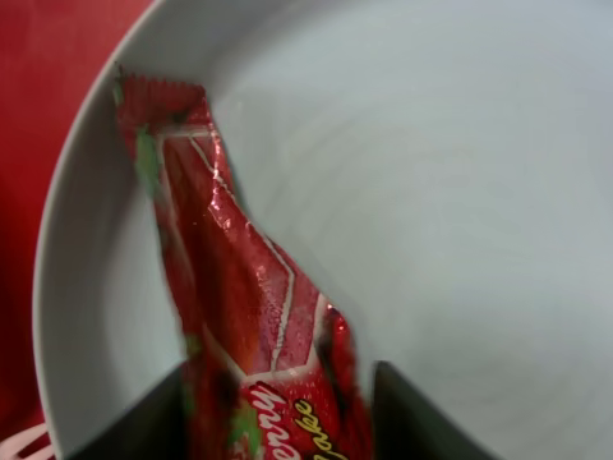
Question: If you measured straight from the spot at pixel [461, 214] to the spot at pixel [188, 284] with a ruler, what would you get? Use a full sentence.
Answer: The segment joining the spot at pixel [461, 214] and the spot at pixel [188, 284] has a length of 6.7 centimeters.

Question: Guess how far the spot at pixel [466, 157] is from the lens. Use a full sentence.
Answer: Measured from the camera, the spot at pixel [466, 157] is 10.2 centimeters away.

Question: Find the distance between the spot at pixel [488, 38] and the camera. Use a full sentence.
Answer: The spot at pixel [488, 38] is at a depth of 10.1 centimeters.

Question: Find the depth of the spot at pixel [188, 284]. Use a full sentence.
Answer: As far as I can tell, the spot at pixel [188, 284] is 9.0 centimeters from the camera.

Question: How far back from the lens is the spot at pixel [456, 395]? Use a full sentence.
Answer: The spot at pixel [456, 395] appears at a camera distance of 10.3 centimeters.

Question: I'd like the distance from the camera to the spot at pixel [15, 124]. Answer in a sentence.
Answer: The distance between the camera and the spot at pixel [15, 124] comes out to 10.6 centimeters.

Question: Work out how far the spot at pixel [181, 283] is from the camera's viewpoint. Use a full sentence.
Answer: In camera coordinates, the spot at pixel [181, 283] has a depth of 9.1 centimeters.

